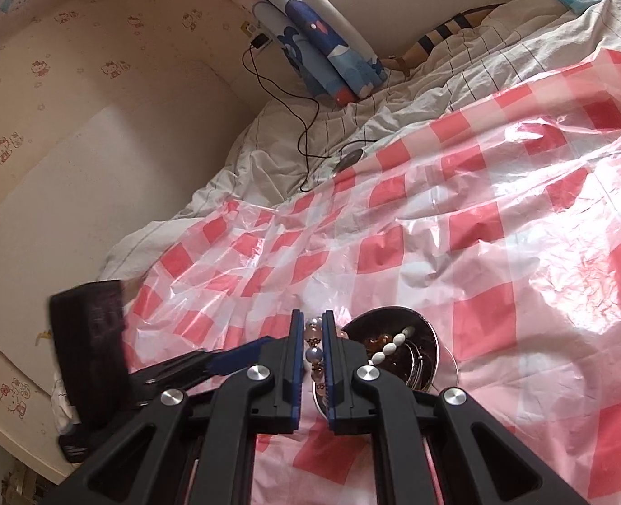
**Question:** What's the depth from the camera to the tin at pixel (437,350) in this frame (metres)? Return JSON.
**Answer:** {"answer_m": 0.147}

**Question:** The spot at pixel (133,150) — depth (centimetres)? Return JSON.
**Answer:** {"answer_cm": 74.4}

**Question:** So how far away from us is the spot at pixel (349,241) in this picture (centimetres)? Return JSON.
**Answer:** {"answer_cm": 36.0}

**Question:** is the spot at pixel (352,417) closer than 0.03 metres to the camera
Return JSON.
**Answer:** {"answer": false}

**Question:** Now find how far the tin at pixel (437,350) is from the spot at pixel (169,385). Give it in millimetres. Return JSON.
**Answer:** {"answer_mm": 182}

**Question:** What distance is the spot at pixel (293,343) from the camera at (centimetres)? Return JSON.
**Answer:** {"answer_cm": 9.9}

